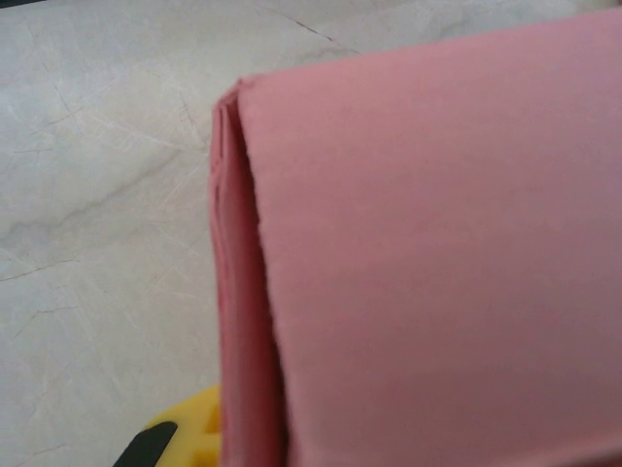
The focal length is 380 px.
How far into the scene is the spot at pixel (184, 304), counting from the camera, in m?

0.127 m

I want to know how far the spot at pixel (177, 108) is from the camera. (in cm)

14.6 cm

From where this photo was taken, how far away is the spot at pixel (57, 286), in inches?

5.0 in

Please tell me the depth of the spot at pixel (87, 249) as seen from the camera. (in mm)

131 mm

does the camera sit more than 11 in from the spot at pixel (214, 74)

No

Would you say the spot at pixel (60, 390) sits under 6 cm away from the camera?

No

